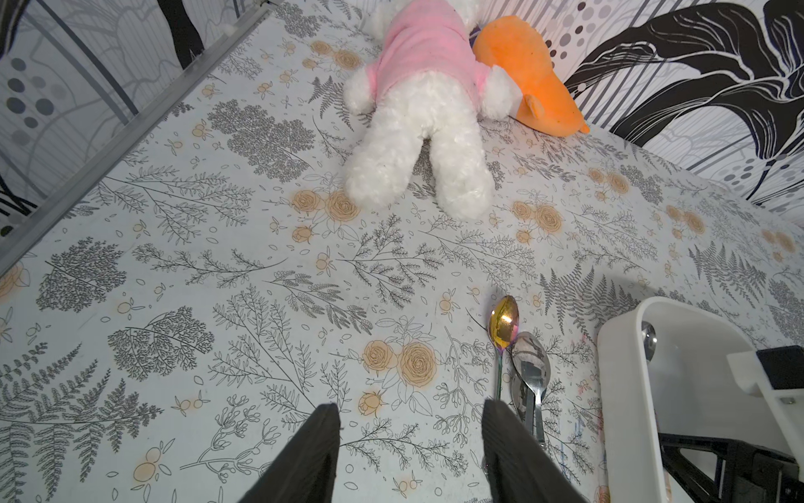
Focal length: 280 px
> In the left-right direction, how far is the iridescent spoon from the fingers?
Right 10.1 centimeters
> how far till the fingertips are even with the iridescent spoon
17.1 centimeters
